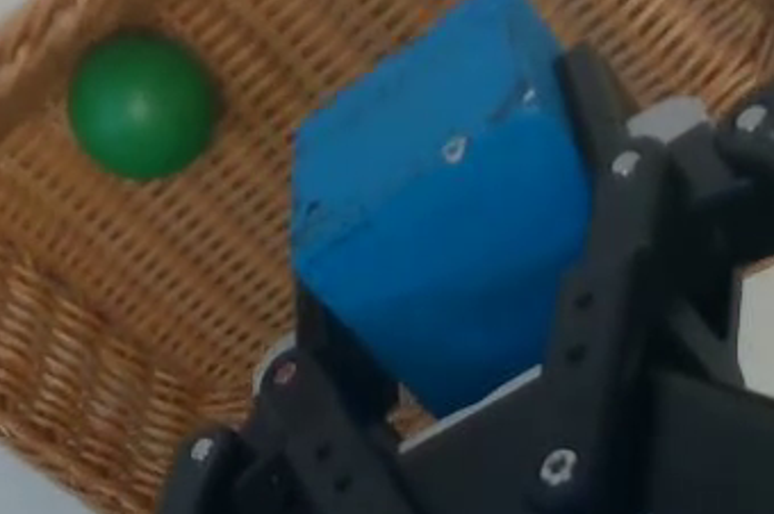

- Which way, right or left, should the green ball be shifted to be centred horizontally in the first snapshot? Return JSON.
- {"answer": "right"}
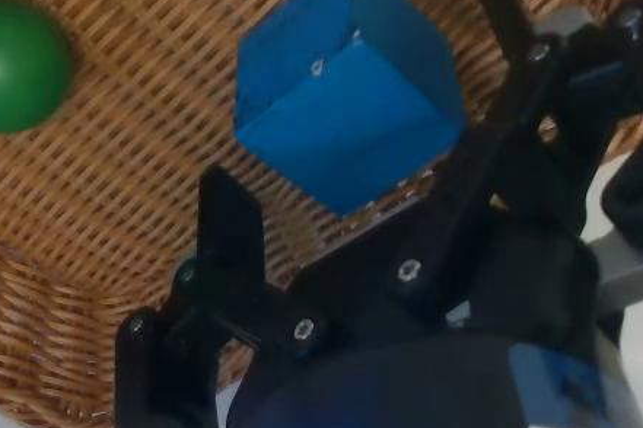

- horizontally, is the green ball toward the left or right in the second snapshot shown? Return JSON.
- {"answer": "left"}
